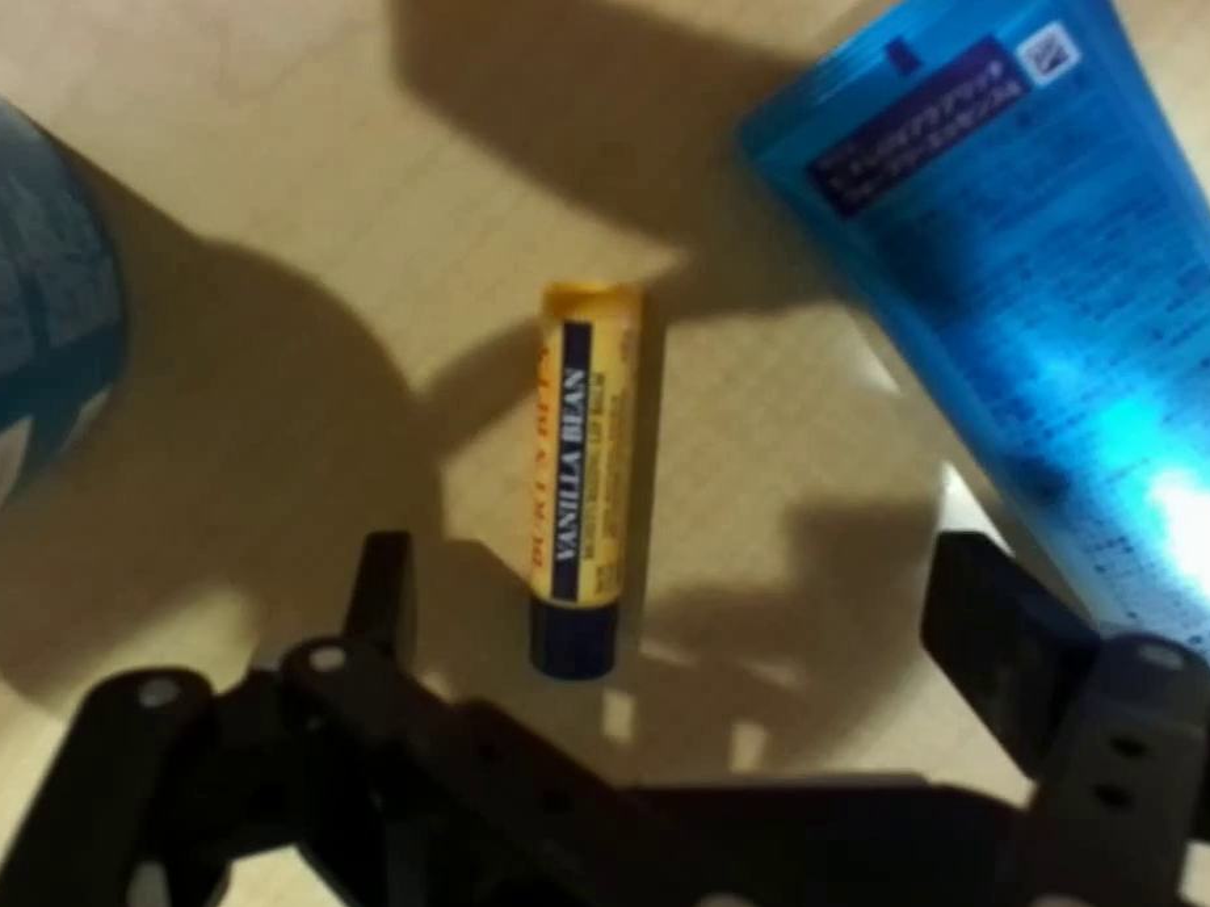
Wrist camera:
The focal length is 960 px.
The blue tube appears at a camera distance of 14 centimeters.
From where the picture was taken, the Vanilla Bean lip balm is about 15 centimeters away.
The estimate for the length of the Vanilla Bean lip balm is 7 centimeters.
